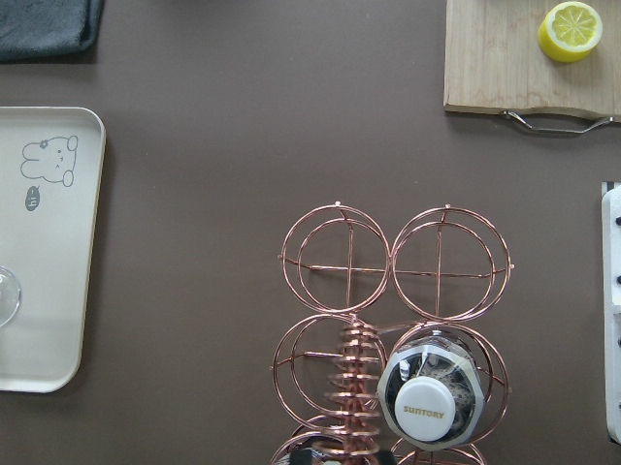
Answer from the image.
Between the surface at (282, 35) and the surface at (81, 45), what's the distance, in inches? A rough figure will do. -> roughly 9 inches
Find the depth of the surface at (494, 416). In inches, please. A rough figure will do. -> The camera is 17 inches from the surface at (494, 416).
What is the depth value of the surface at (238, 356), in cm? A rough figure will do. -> The surface at (238, 356) sits about 46 centimeters away.
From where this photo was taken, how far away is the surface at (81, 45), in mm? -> I'd say 514 millimeters.
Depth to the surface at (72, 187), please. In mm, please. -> 498 millimeters, roughly.
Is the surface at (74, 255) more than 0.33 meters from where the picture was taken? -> Yes
